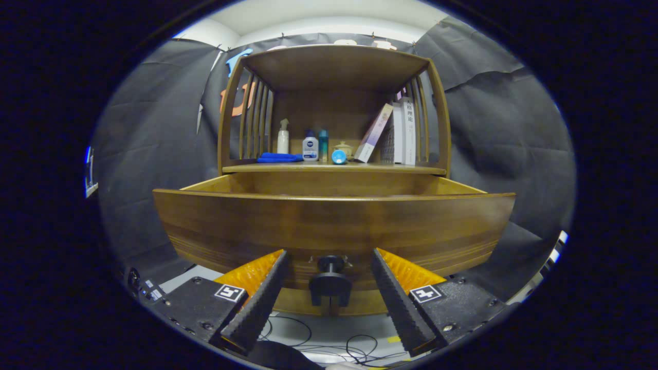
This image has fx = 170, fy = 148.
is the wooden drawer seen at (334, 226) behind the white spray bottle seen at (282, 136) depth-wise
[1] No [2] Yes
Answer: [1] No
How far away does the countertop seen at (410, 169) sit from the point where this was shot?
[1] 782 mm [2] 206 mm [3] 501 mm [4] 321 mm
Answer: [4] 321 mm
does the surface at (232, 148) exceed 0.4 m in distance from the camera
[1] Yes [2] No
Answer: [1] Yes
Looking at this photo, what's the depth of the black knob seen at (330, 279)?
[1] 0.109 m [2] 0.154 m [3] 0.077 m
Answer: [1] 0.109 m
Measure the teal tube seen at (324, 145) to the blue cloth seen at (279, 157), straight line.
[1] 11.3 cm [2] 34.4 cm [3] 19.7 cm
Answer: [3] 19.7 cm
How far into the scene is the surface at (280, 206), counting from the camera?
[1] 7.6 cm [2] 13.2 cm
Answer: [2] 13.2 cm
